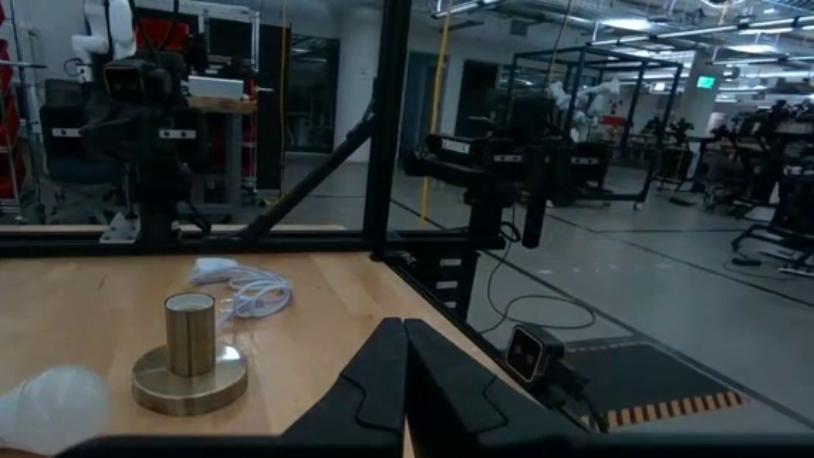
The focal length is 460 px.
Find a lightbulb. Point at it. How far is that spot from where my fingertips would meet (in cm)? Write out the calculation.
Where the fingertips would meet: at (405, 342), depth: about 11.0 cm
Lightbulb: at (51, 413), depth: about 29.5 cm
Forward = object depth - fingertip depth = 29.5 - 11.0 = 18.5 cm
Right of the fingertips: about -21.2 cm
Down from the fingertips: about 7.9 cm
Total distance = sqrt(forward^2 + right^2 + down^2) = sqrt(18.5^2 + (-21.2)^2 + 7.9^2) = 29.2 cm
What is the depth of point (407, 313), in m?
0.573
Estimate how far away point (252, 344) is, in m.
0.470
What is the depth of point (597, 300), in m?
2.519
